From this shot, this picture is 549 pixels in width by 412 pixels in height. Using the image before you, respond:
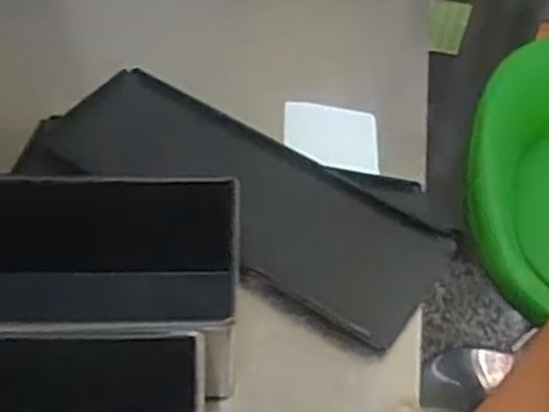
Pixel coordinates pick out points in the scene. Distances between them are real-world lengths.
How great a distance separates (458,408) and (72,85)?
2.861 feet

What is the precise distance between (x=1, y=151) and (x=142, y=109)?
528mm

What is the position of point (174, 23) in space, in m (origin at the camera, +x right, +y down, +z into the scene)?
(-0.147, -0.269, 1.160)

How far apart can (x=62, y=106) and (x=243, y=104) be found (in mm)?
294

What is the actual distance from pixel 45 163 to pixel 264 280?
242 mm

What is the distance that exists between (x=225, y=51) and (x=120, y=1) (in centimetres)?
18.3

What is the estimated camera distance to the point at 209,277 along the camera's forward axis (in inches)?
27.29

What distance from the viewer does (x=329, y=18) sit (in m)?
1.248

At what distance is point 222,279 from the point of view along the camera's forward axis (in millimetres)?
694

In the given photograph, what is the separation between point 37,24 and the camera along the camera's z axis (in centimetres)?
109.5

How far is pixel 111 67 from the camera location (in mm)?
1191

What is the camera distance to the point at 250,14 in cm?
118.7

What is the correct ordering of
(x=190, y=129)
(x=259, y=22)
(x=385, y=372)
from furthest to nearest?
(x=259, y=22)
(x=190, y=129)
(x=385, y=372)

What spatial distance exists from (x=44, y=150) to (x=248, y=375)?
30.2cm

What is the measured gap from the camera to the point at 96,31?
1.137 metres

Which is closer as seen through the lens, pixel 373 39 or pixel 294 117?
pixel 294 117

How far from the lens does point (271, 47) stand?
1248 mm

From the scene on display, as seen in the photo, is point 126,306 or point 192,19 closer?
point 126,306

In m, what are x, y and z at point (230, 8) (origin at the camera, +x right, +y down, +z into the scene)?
(-0.065, -0.293, 1.166)

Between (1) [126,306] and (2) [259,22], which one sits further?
(2) [259,22]

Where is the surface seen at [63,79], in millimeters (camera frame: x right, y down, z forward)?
(-314, -187, 1173)

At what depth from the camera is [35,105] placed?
1.190 metres

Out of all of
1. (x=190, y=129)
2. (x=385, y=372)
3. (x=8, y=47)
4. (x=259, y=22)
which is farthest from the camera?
(x=259, y=22)
